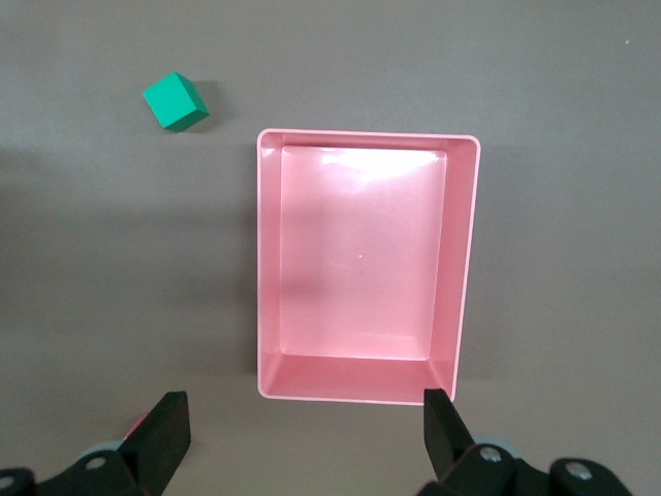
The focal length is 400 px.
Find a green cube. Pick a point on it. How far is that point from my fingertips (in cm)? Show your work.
Where the fingertips would meet: pixel (306, 395), depth ≈ 16.4 cm
Green cube: pixel (178, 105), depth ≈ 46.9 cm
Ahead = object depth − fingertip depth = 46.9 − 16.4 = 30.5 cm
Right of the fingertips ≈ -17.2 cm
Down from the fingertips ≈ -22.9 cm
Total distance = √(ahead² + right² + down²) = √(30.5² + (-17.2)² + (-22.9)²) = 41.8 cm
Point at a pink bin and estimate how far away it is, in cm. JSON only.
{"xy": [366, 212], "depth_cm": 53.9}
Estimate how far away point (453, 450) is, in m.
0.113
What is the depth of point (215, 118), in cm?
52.1
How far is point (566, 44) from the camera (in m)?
0.488
